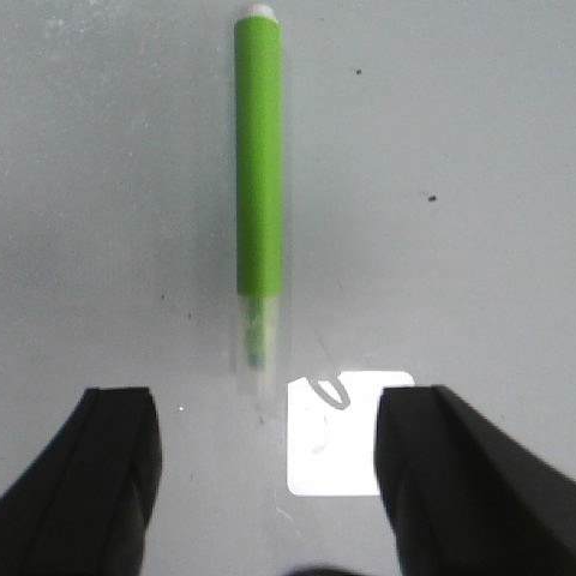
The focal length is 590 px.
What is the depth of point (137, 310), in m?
0.22
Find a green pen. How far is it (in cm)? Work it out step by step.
Location: (258, 35)
Edge pixels: (236, 188), (279, 187)
Apparent size = √((279 - 236)² + (188 - 187)²) = 43 px
Physical size ≈ 1.6 cm
Distance from the camera = focal length × physical size / apparent size = 590 × 1.6 / 43 = 22.0 cm
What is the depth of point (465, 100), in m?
0.22
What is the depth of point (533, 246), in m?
0.22
